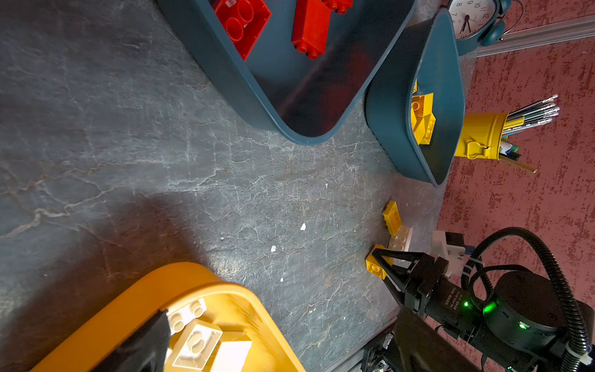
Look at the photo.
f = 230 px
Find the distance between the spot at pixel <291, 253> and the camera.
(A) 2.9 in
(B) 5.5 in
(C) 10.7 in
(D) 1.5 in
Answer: C
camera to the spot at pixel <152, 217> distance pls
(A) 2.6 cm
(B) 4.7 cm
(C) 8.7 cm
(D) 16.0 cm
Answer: D
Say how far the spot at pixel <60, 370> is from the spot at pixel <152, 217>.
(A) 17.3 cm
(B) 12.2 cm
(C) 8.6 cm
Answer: C
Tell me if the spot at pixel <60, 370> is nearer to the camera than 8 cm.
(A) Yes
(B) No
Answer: B
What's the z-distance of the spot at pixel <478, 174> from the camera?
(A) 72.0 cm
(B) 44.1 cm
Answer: A
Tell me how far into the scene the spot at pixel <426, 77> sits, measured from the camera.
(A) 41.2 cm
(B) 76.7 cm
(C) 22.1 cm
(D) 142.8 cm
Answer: A
